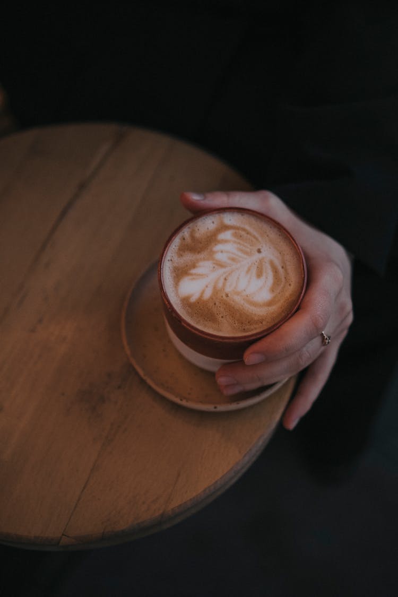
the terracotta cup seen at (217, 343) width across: 97mm
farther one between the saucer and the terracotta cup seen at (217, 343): the saucer
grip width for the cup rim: 85mm
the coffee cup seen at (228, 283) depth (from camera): 342mm
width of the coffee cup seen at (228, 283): 86mm
